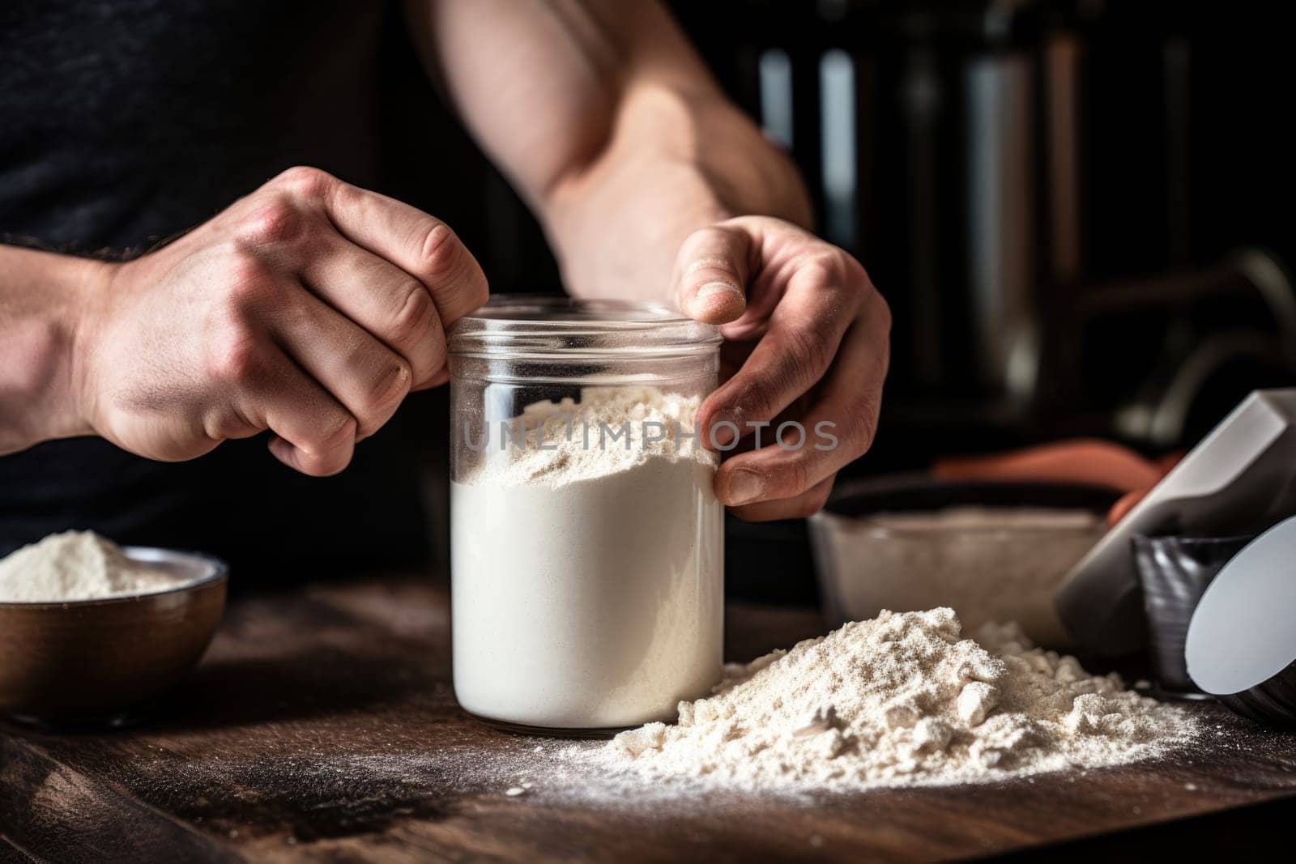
Query: How wide is the glass jar at (x=582, y=514) where the fingers would close on it, in m?
Result: 0.080
Query: How long is the glass jar at (x=582, y=514) in reality, in m?
Result: 0.127
Query: What's the depth of the glass jar at (x=582, y=514) in this frame, in m?
Result: 0.587
